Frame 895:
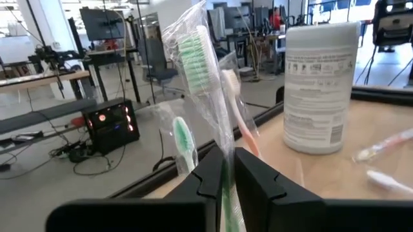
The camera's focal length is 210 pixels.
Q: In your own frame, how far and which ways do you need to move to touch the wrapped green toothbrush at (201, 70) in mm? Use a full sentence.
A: Seen from the gripper's frame, the fingertips reach the wrapped green toothbrush at (201, 70) by moving 14 millimetres to the left, 41 millimetres up and 15 millimetres forward.
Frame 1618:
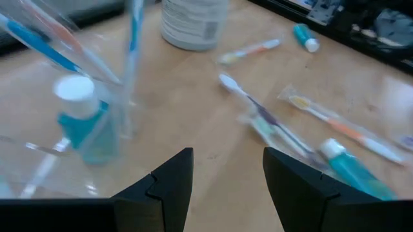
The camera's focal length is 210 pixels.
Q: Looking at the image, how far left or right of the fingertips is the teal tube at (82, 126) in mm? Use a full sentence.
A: Lining my fingers up with the teal tube at (82, 126) takes a sideways move of 102 millimetres to the left.
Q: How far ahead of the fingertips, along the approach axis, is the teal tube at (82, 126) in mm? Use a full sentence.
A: The along-axis distance from the fingertips to the teal tube at (82, 126) works out to 44 millimetres.
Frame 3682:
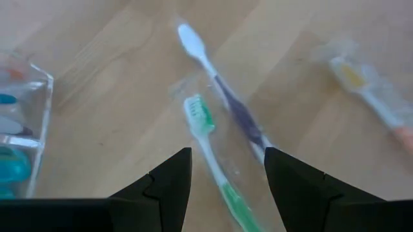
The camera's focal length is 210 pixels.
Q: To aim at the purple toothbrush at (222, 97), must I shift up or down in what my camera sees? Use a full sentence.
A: To point right at the purple toothbrush at (222, 97), the image-frame shift for the gripper is up.
